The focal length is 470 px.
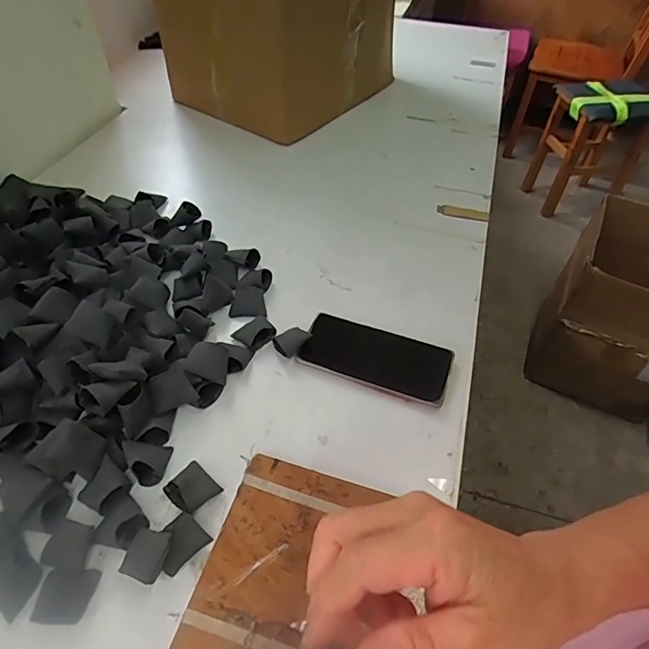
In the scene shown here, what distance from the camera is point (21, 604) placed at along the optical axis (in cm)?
35.4

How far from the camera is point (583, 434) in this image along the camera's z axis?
1.352m

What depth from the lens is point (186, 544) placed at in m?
0.366

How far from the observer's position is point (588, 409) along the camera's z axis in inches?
53.99

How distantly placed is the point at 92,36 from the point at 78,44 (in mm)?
27

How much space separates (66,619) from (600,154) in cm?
232.2

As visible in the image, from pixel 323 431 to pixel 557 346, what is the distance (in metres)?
1.038

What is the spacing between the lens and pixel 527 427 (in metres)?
1.360

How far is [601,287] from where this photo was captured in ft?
3.715

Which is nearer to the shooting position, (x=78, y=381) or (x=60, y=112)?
(x=78, y=381)

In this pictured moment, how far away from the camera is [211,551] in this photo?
37.9 cm

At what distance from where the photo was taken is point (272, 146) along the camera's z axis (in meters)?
0.850

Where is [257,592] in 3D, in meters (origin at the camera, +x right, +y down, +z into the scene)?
(-0.051, 0.205, 0.355)

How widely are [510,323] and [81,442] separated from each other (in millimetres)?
1530

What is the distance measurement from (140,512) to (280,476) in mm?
119

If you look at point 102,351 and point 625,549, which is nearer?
point 625,549

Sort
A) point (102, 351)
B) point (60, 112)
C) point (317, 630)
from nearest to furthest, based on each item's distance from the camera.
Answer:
1. point (317, 630)
2. point (102, 351)
3. point (60, 112)

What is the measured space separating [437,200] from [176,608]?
2.232 ft

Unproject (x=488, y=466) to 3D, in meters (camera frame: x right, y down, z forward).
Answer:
(0.443, 0.384, 1.259)

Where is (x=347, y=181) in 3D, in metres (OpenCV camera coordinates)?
(0.042, -0.262, 0.854)

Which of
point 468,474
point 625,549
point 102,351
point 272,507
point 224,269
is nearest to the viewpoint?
point 625,549

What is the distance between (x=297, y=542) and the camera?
0.381 metres

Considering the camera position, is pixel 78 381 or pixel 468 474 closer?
pixel 78 381
